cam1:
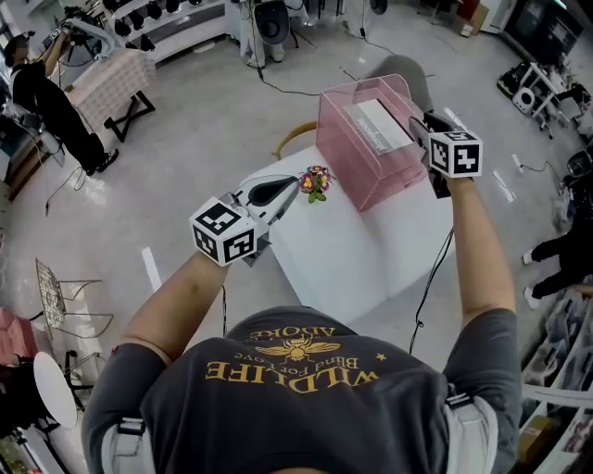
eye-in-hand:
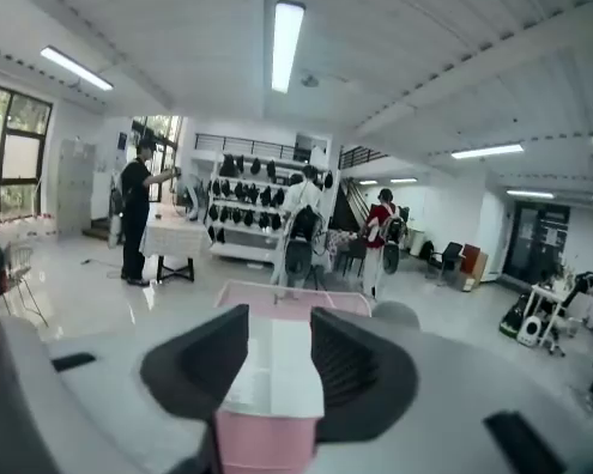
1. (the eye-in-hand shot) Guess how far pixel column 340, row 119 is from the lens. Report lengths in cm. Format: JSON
{"result_cm": 296}
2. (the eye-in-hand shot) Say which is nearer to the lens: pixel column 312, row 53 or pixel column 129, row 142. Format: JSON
{"result": "pixel column 312, row 53"}
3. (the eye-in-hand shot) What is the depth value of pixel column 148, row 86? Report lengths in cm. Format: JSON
{"result_cm": 177}
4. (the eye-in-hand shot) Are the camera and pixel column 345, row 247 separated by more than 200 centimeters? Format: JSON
{"result": true}
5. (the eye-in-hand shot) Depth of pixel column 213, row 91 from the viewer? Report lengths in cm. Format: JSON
{"result_cm": 225}
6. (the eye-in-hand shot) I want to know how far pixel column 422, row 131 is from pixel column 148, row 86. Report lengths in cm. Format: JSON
{"result_cm": 471}
